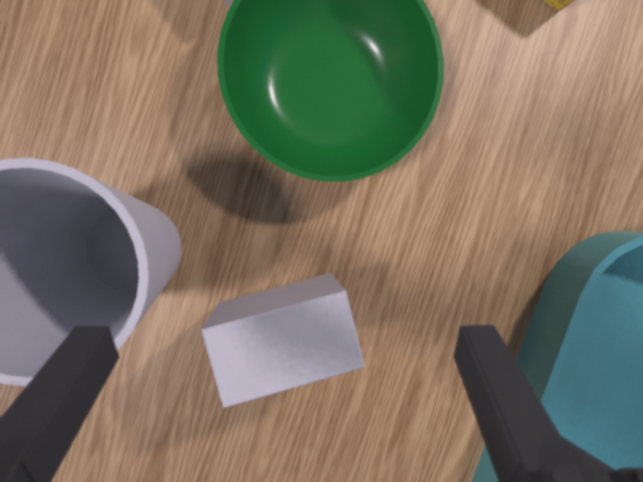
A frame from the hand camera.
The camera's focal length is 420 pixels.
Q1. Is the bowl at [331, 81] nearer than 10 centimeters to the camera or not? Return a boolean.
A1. False

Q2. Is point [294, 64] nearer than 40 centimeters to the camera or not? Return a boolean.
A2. True

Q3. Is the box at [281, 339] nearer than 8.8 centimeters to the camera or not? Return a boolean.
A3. False

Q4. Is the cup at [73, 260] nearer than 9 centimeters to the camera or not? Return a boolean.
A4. False

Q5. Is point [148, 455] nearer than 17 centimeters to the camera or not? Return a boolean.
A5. False

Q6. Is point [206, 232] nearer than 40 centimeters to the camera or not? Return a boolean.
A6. True

